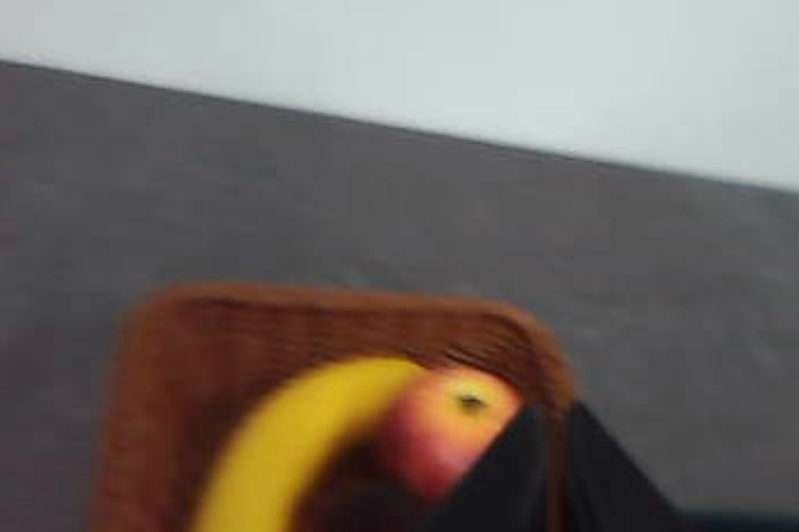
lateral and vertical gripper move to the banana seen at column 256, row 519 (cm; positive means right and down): (-11.1, 18.4)
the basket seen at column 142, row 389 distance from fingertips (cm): 34.0
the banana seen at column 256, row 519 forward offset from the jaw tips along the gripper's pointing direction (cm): 21.9
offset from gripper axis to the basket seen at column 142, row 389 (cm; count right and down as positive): (-16.3, 15.2)
